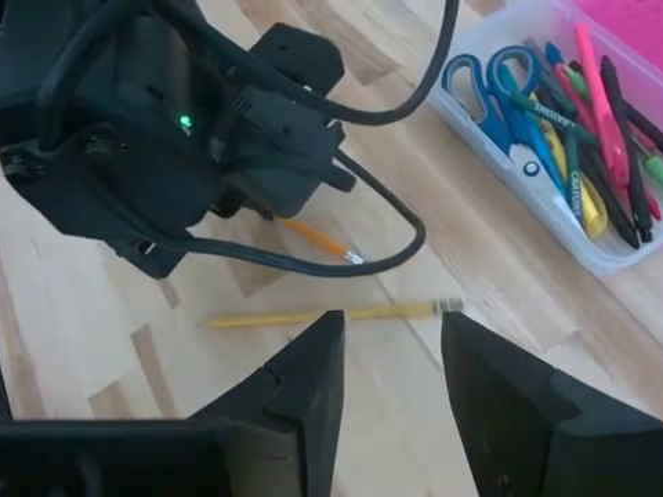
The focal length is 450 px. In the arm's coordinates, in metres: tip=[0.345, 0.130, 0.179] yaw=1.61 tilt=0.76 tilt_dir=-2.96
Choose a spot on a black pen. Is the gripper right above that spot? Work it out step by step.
Black pen: at (607, 71)
Where the gripper would land: (408, 396)
Gap right in the image ≈ 0.158 m
Gap up in the image ≈ 0.226 m
Image right, in the arm's axes = (cos(yaw), sin(yaw)) = (cos(1.61), sin(1.61)) = (-0.039, 0.999)
Image up, in the arm's axes = (-sin(yaw), cos(yaw)) = (-0.999, -0.039)
Move = gap right * image right + gap up * image up = 0.158 * (-0.039, 0.999) + 0.226 * (-0.999, -0.039) = (-0.232, 0.149) m
New position = tip + move = (0.345, 0.130) + (-0.232, 0.149) = (0.113, 0.279) m
Distance to move = sqrt((-0.232)^2 + 0.149^2) = 0.276 m
Lined up (within 0.02 m)? 0.276 >= 0.02, so no
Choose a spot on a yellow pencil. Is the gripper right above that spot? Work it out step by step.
Yellow pencil: at (423, 309)
Where the gripper would land: (408, 396)
Gap right in the image ≈ 0.013 m
Gap up in the image ≈ 0.058 m
Image right, in the arm's axes = (cos(yaw), sin(yaw)) = (cos(1.61), sin(1.61)) = (-0.039, 0.999)
Image up, in the arm's axes = (-sin(yaw), cos(yaw)) = (-0.999, -0.039)
Move = gap right * image right + gap up * image up = 0.013 * (-0.039, 0.999) + 0.058 * (-0.999, -0.039) = (-0.058, 0.011) m
New position = tip + move = (0.345, 0.130) + (-0.058, 0.011) = (0.287, 0.141) m
Distance to move = sqrt((-0.058)^2 + 0.011^2) = 0.059 m
Lined up (within 0.02 m)? 0.059 >= 0.02, so no
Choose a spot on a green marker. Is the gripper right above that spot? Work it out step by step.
Green marker: at (656, 166)
Where the gripper would land: (408, 396)
Gap right in the image ≈ 0.182 m
Gap up in the image ≈ 0.151 m
Image right, in the arm's axes = (cos(yaw), sin(yaw)) = (cos(1.61), sin(1.61)) = (-0.039, 0.999)
Image up, in the arm's axes = (-sin(yaw), cos(yaw)) = (-0.999, -0.039)
Move = gap right * image right + gap up * image up = 0.182 * (-0.039, 0.999) + 0.151 * (-0.999, -0.039) = (-0.158, 0.176) m
New position = tip + move = (0.345, 0.130) + (-0.158, 0.176) = (0.187, 0.306) m
Distance to move = sqrt((-0.158)^2 + 0.176^2) = 0.237 m
Lined up (within 0.02 m)? 0.237 >= 0.02, so no
